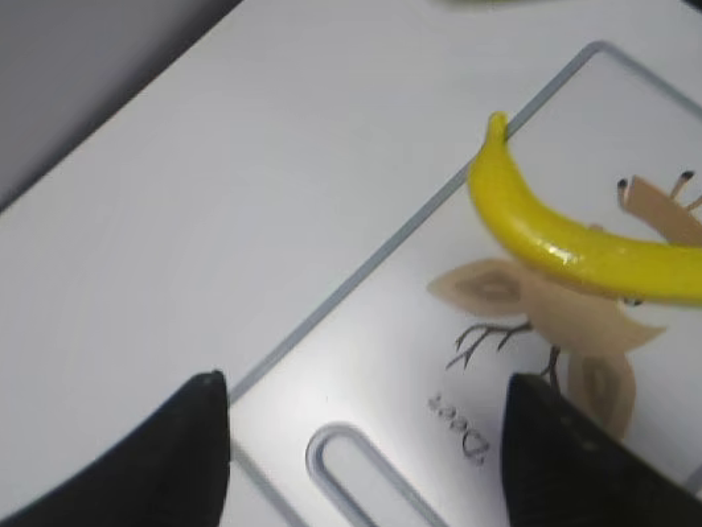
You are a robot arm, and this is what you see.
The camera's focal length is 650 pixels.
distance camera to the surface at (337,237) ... 42cm.
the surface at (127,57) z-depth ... 43cm.
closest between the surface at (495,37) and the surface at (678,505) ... The surface at (678,505).
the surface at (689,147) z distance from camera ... 40cm.
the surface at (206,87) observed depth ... 45cm.
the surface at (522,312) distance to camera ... 39cm.
